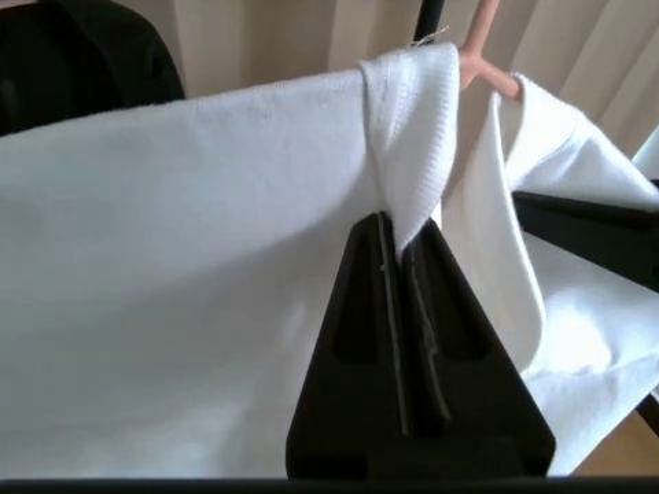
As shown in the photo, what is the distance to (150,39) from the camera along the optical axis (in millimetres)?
484

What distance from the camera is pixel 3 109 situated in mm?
361

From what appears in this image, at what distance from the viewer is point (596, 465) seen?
1225 millimetres

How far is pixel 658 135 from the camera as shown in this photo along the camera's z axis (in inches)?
37.22

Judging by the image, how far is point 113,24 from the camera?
419 millimetres

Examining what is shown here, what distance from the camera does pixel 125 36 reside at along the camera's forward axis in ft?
1.435
